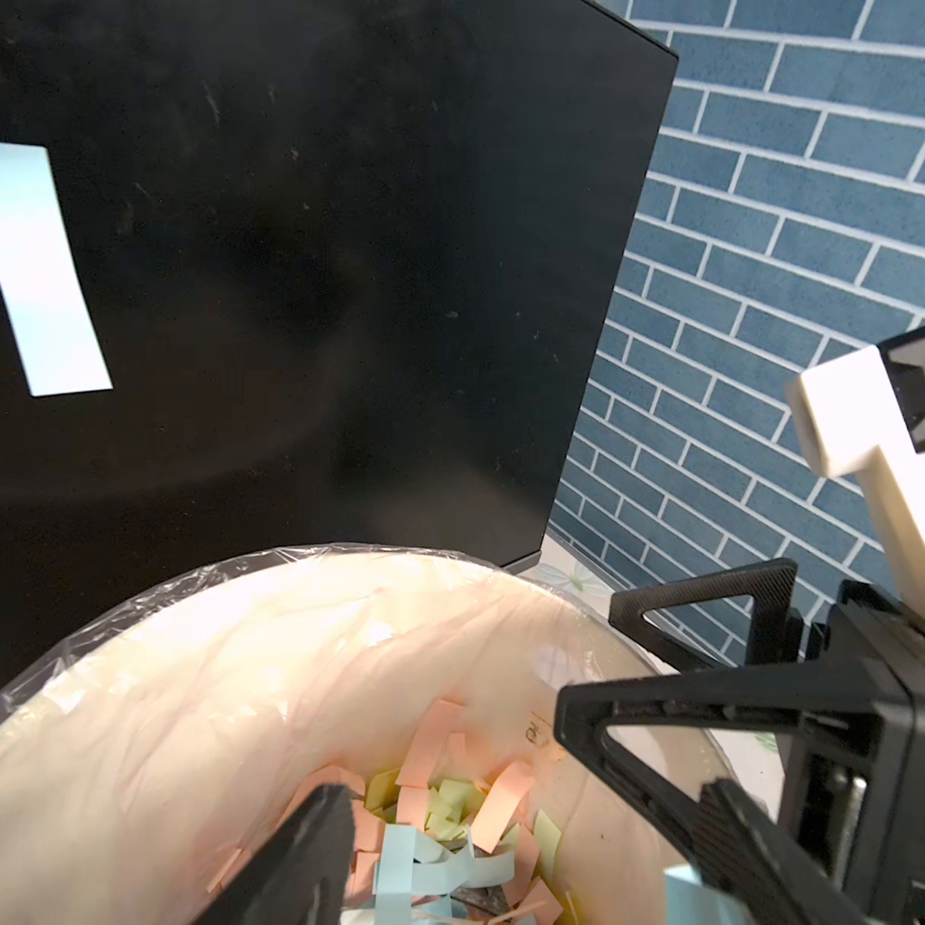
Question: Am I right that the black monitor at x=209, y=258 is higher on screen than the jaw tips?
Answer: Yes.

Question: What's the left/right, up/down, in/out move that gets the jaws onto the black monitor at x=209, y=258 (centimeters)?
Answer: 11.9 centimeters left, then 7.5 centimeters up, then 15.2 centimeters forward.

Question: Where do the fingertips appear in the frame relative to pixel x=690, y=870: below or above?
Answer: Above.

